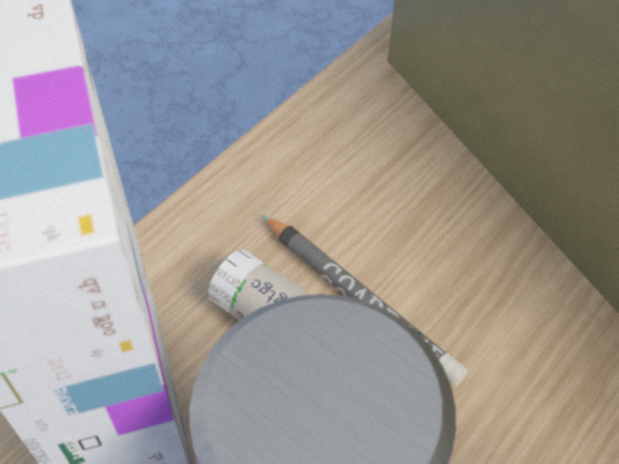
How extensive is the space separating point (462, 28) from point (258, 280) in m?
0.15

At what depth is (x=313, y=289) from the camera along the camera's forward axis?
1.180 ft

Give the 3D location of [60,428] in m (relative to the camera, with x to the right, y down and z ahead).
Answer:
(-0.066, 0.052, 0.213)

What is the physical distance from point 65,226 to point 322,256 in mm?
206

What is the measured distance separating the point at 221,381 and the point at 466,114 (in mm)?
242

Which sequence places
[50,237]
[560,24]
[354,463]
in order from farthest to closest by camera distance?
1. [560,24]
2. [354,463]
3. [50,237]

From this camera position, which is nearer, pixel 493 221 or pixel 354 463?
pixel 354 463

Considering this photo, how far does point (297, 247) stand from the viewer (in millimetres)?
363

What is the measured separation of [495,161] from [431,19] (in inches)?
2.98

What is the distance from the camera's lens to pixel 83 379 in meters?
0.20

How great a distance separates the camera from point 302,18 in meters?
1.49

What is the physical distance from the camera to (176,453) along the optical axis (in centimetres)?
24.8

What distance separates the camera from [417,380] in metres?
0.20

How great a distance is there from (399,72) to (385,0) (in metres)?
1.15

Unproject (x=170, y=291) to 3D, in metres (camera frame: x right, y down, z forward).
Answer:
(-0.062, 0.026, 0.358)

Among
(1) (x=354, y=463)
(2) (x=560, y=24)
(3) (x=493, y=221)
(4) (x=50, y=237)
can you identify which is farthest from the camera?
(3) (x=493, y=221)

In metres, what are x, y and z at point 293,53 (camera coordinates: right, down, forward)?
(-0.028, -0.318, 1.436)

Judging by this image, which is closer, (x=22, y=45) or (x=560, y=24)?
(x=22, y=45)

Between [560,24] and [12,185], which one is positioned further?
[560,24]

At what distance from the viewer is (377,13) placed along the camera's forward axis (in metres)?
1.50

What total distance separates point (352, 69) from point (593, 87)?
0.16 meters

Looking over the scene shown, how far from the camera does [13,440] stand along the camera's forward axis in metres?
0.32

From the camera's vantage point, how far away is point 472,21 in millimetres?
363
